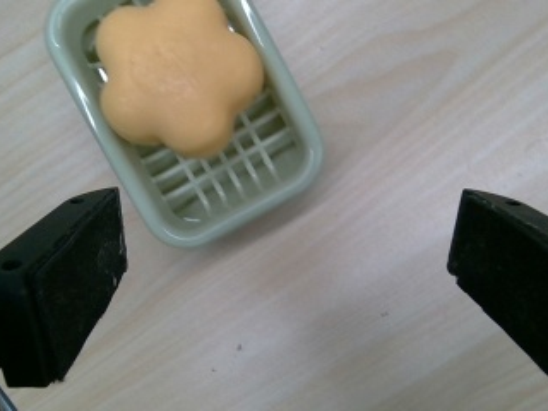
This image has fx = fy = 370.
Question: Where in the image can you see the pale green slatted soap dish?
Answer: (x=288, y=175)

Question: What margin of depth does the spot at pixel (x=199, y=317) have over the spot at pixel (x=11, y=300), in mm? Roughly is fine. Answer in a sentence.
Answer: I'd say 138 millimeters.

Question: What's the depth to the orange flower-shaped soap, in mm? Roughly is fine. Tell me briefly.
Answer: Close to 136 millimeters.

